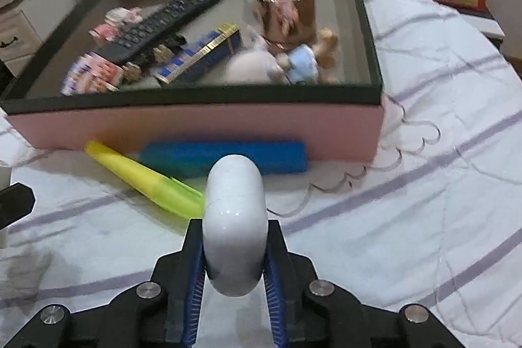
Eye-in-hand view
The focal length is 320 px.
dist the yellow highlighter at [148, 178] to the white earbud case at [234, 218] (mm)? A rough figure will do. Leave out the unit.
102
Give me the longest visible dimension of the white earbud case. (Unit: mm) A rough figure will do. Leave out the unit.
51
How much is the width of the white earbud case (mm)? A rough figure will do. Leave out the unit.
20
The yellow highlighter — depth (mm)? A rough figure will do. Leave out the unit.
181
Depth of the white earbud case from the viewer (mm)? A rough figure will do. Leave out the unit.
91
